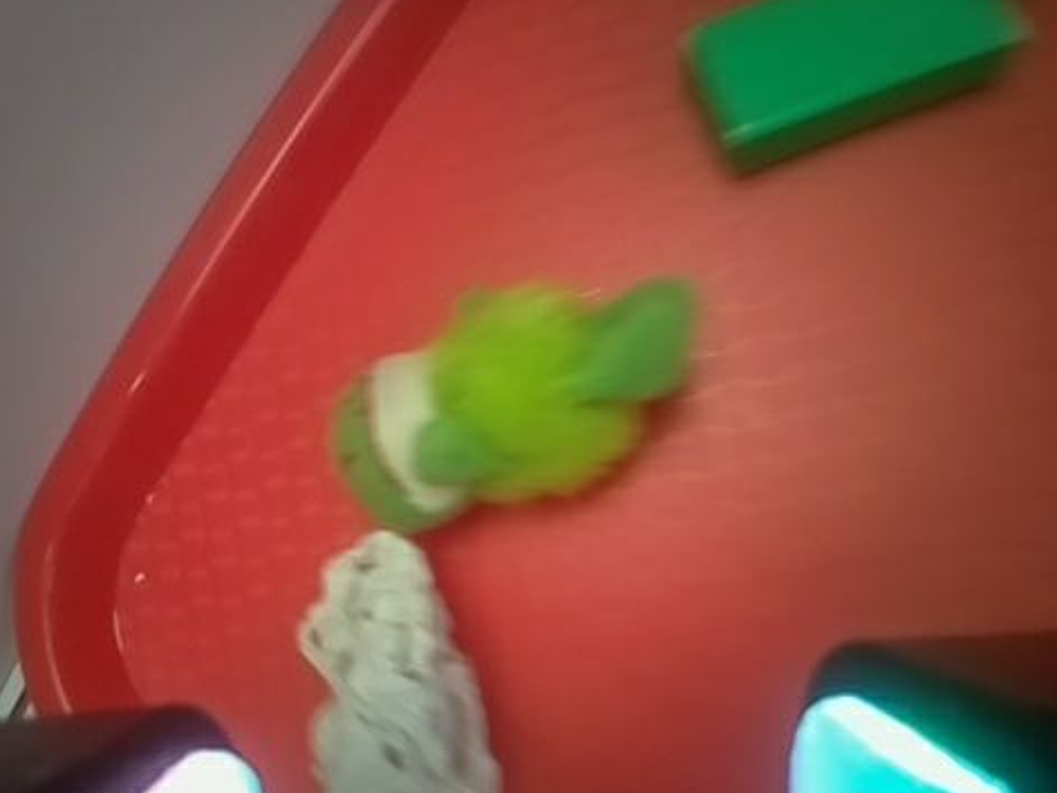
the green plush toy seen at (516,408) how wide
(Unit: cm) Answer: Roughly 3.8 cm.
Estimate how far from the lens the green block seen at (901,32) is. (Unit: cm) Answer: Its depth is about 13.9 cm.
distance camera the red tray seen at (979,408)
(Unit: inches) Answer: That's 5.7 in.
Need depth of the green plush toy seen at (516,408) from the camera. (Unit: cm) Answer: It's roughly 12.6 cm from the lens.
